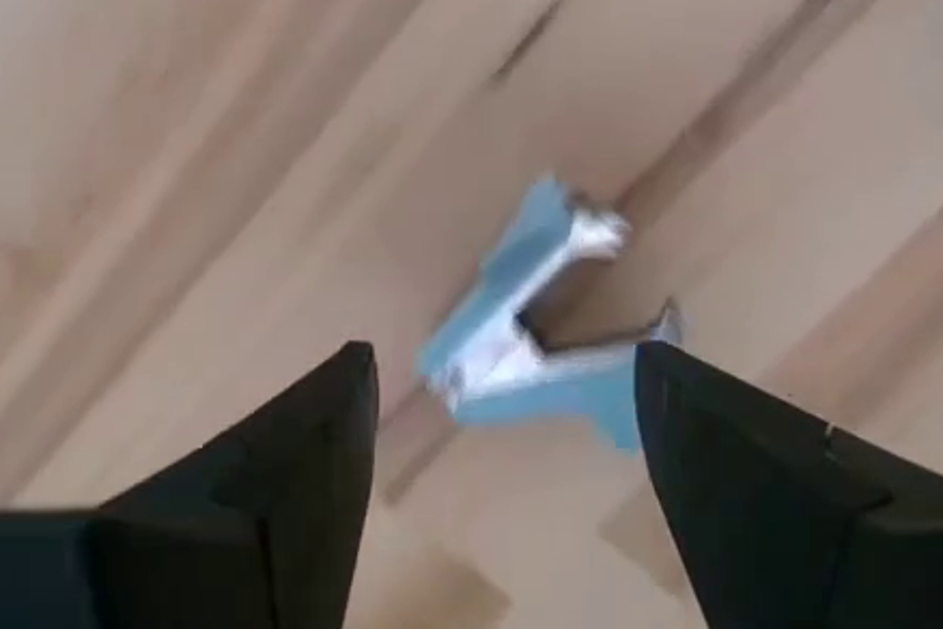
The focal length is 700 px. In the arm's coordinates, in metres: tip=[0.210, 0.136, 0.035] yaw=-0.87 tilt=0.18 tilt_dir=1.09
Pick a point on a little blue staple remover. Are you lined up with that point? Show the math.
Little blue staple remover: pixel (502, 382)
Spot straight below the gripper: (510, 311)
Offset right in the image ≈ -0.001 m
Offset up in the image ≈ -0.017 m
Image right, in the arm's axes = (cos(yaw), sin(yaw)) = (cos(-0.87), sin(-0.87)) = (0.645, -0.764)
Image up, in the arm's axes = (-sin(yaw), cos(yaw)) = (0.764, 0.645)
Move = offset right * image right + offset up * image up = -0.001 * (0.645, -0.764) + (-0.017) * (0.764, 0.645) = (-0.014, -0.010) m
Target = tip + move = (0.210, 0.136) + (-0.014, -0.010) = (0.196, 0.126) m
Length of the move = sqrt((-0.014)^2 + (-0.010)^2) = 0.017 m
Lined up (within 0.02 m)? 0.017 < 0.02, so yes
